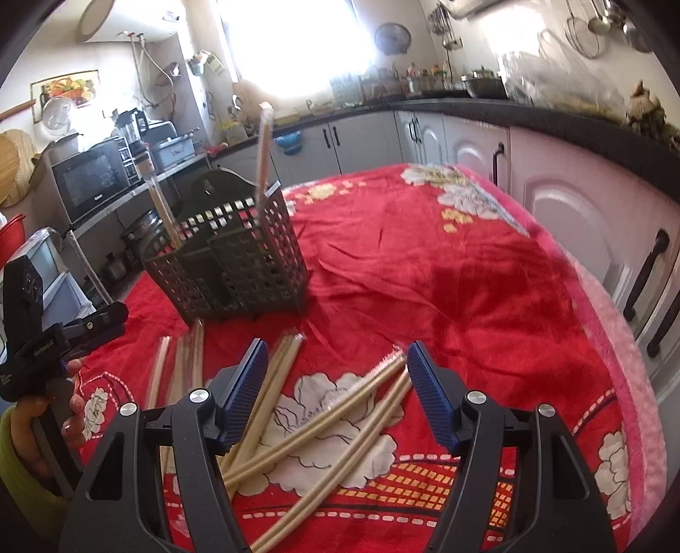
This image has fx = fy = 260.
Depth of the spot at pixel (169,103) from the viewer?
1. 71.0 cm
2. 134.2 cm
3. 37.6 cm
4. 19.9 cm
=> 2
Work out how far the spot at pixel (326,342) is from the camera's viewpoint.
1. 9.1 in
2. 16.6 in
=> 1
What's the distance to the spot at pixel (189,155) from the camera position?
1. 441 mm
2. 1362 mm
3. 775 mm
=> 2
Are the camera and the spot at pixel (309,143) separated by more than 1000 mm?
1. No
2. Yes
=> 2
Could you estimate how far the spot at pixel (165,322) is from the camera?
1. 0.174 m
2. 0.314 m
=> 2
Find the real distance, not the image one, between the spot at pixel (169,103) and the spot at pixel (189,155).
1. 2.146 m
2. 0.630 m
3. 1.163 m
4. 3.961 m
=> 2
